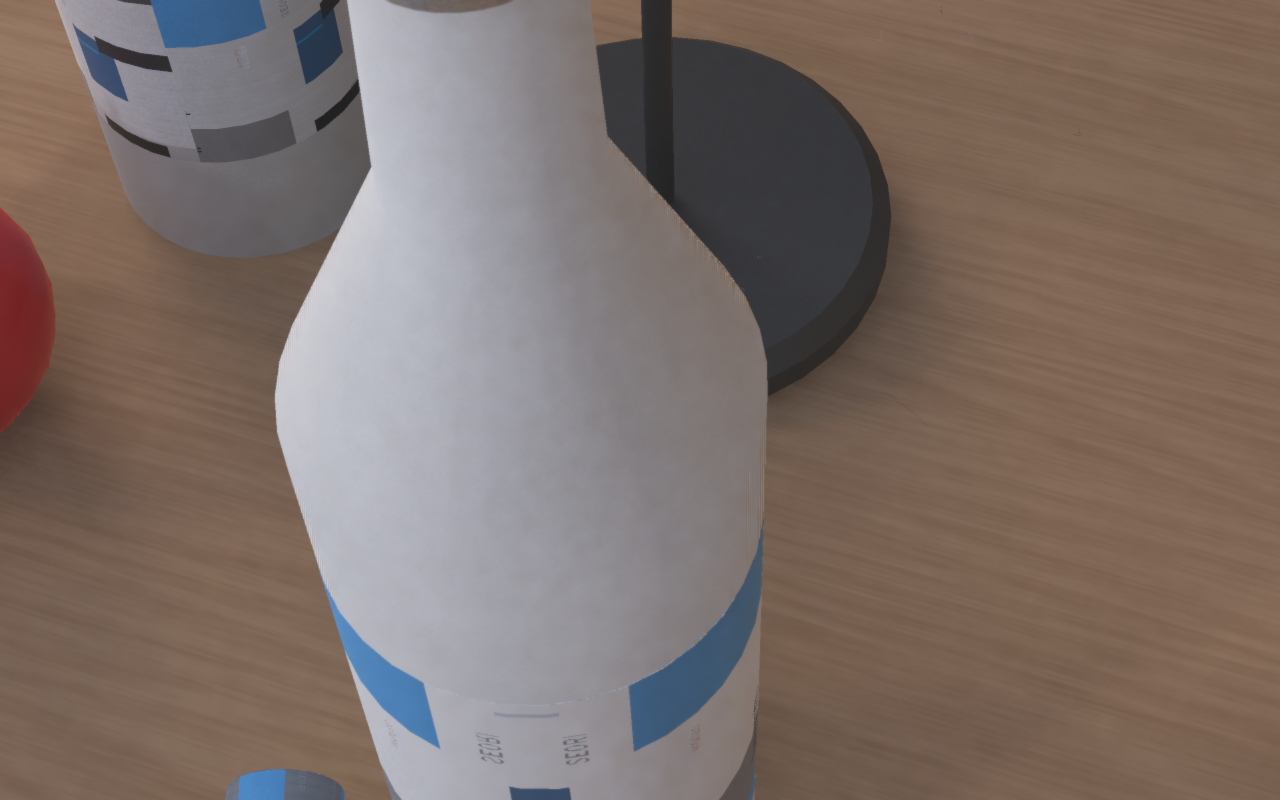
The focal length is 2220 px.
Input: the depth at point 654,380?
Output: 31.1 centimetres
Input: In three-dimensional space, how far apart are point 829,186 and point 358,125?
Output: 12.3 centimetres
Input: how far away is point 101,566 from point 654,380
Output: 26.8 centimetres
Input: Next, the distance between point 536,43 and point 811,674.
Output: 28.3 centimetres
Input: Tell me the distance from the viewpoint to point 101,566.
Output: 53.9 centimetres
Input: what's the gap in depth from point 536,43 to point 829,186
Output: 31.3 centimetres
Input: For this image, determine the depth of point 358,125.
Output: 57.4 centimetres
